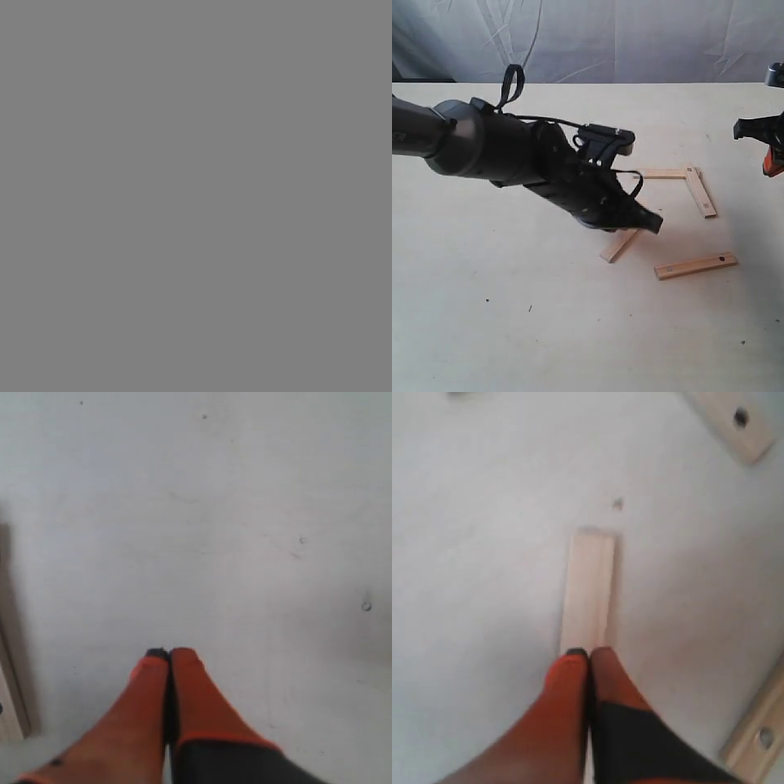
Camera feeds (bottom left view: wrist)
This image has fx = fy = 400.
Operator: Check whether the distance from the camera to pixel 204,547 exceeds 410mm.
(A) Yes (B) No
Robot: (B) No
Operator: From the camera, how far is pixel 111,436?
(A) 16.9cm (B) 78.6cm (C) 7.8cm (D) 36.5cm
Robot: (A) 16.9cm
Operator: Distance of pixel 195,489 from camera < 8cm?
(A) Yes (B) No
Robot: (B) No
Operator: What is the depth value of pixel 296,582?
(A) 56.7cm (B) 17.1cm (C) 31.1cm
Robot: (B) 17.1cm
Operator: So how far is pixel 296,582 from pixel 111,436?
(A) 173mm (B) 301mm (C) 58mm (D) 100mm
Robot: (D) 100mm
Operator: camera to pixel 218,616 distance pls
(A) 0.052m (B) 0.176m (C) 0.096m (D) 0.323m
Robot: (B) 0.176m
